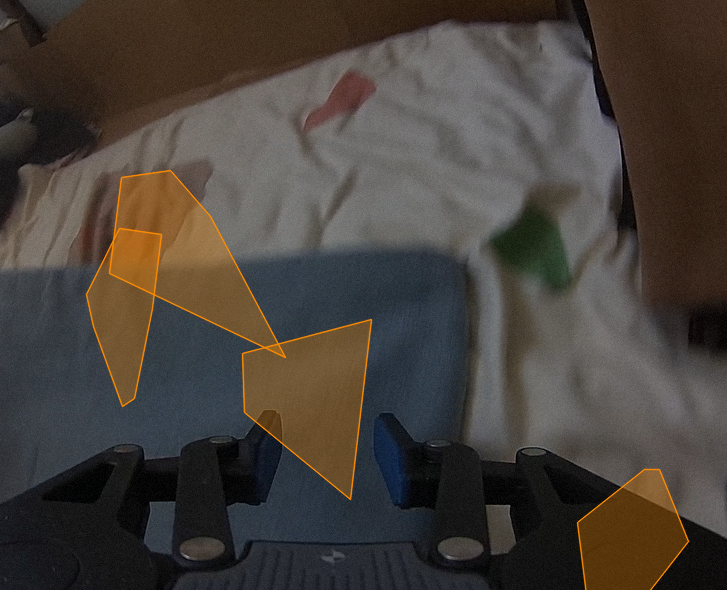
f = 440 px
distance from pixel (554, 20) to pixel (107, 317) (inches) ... 18.5
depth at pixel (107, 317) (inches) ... 10.2
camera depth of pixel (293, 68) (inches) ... 18.8
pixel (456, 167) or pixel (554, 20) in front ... pixel (456, 167)
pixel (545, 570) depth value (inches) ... 1.8
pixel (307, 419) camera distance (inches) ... 7.4
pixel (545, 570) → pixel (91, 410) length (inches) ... 10.7
